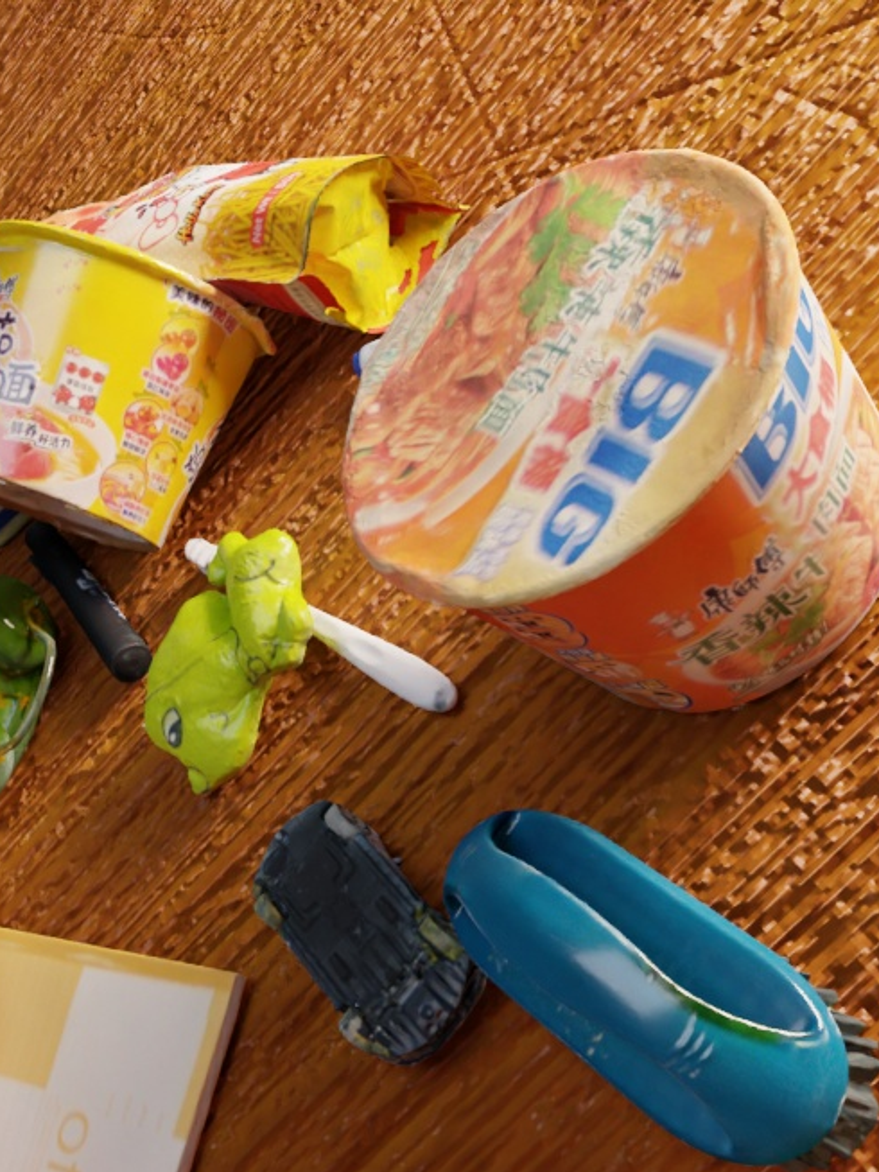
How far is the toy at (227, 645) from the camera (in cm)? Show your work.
Opposite edges: (276, 529), (193, 793)
Real size parallel to the image plane ≈ 11.0 cm
Size in pixels = √((276 - 193)² + (793 - 529)²) = 277 px
Focal length ≈ 1650 px
Distance from the camera = focal length × real size / size in pixels = 1650 × 11.0 / 277 = 65.5 cm
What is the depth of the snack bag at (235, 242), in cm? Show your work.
Opposite edges: (47, 217), (399, 307)
Real size parallel to the image plane ≈ 16.7 cm
Size in pixels = √((399 - 47)² + (307 - 217)²) = 363 px
Distance from the camera = focal length × real size / size in pixels = 1650 × 16.7 / 363 = 75.9 cm
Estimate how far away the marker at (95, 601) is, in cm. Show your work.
Opposite edges: (29, 524), (143, 677)
Real size parallel to the image plane ≈ 8.9 cm
Size in pixels = √((143 - 29)² + (677 - 524)²) = 191 px
Distance from the camera = focal length × real size / size in pixels = 1650 × 8.9 / 191 = 76.9 cm
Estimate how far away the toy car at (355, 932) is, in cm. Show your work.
Opposite edges: (285, 825), (443, 1047)
Real size parallel to the image plane ≈ 9.1 cm
Size in pixels = √((443 - 285)² + (1047 - 825)²) = 272 px
Distance from the camera = focal length × real size / size in pixels = 1650 × 9.1 / 272 = 55.2 cm
